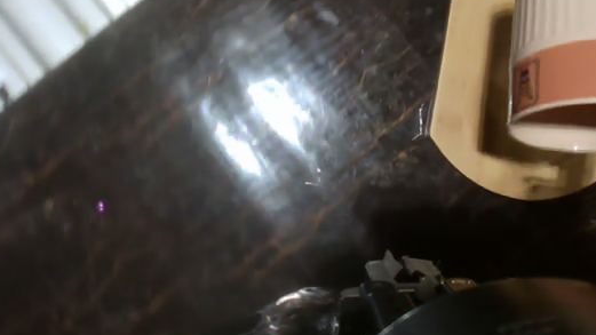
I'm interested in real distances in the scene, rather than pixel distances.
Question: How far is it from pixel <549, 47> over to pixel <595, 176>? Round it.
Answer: 20 centimetres

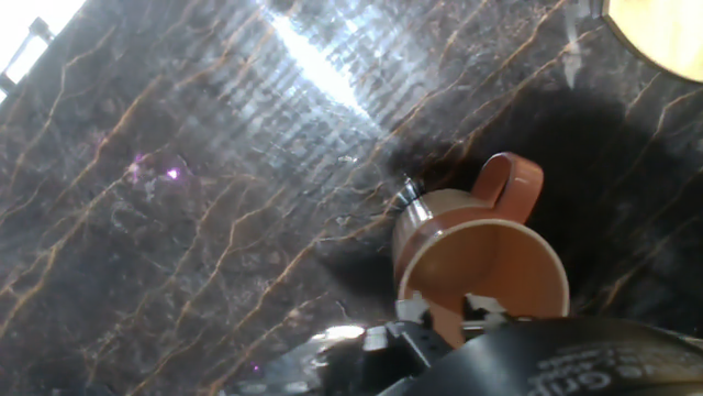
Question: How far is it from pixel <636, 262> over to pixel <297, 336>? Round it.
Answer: 24 centimetres

